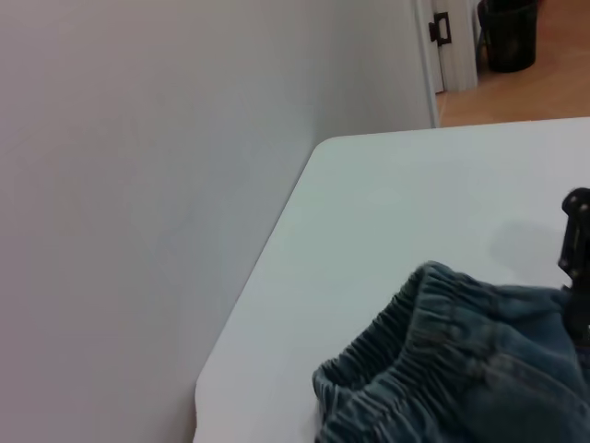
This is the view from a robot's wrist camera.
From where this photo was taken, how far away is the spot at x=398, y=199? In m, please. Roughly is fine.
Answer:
0.59
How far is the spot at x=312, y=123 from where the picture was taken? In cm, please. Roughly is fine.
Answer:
71
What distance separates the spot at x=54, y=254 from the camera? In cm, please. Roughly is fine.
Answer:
34
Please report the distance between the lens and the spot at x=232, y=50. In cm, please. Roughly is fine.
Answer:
53
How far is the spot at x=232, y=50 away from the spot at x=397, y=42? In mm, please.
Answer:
655
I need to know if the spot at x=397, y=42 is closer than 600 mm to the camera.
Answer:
No.
